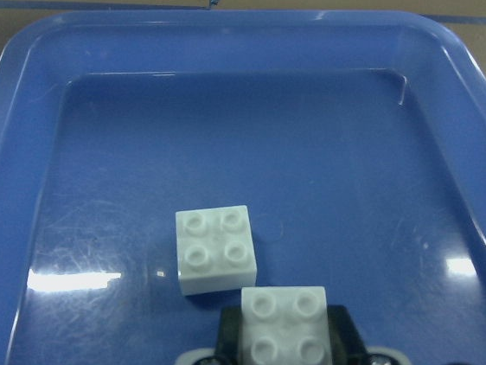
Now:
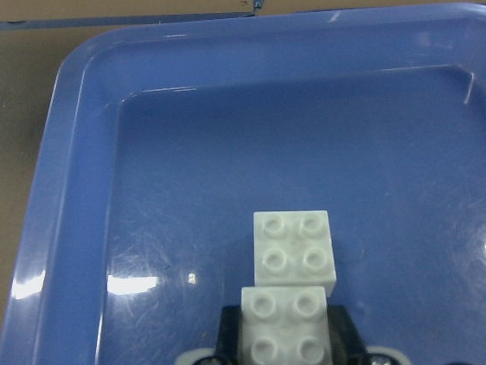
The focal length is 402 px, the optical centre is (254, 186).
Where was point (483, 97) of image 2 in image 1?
[413, 100]
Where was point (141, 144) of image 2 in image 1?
[83, 124]
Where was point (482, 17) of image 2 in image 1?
[415, 25]
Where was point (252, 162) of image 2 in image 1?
[190, 146]
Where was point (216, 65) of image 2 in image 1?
[163, 53]
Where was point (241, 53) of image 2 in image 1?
[188, 43]
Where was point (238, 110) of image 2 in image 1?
[182, 97]
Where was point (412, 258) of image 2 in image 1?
[327, 241]
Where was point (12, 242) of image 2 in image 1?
out of view
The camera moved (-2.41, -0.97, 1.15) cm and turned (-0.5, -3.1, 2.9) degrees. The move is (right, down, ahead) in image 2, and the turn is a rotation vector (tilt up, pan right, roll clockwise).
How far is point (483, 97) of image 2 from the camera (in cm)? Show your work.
In image 1: (413, 100)
Lens distortion: small
Corrected for the turn = (413, 100) rotated by (0.5, 3.1, -2.9) degrees = (434, 86)
Parallax in x = 434 - 483 = -49 px
Pixels from centre = 434 - 254 = 180 px
Depth = (focal length · move right - pixels from centre · move ahead) / parallax = (402 · (-2.41) - 180 · 1.15) / (-49) = (-968.82 - 207) / (-49) = -1175.82 / (-49) = 24.0 cm
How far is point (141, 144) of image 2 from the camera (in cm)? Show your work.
In image 1: (83, 124)
Lens distortion: small
Corrected for the turn = (83, 124) rotated by (0.5, 3.1, -2.9) degrees = (105, 130)
Parallax in x = 105 - 141 = -36 px
Pixels from centre = 105 - 254 = -149 px
Depth = (focal length · move right - pixels from centre · move ahead) / parallax = (402 · (-2.41) - (-149) · 1.15) / (-36) = (-968.82 - (-171.35)) / (-36) = -797.47 / (-36) = 22.2 cm
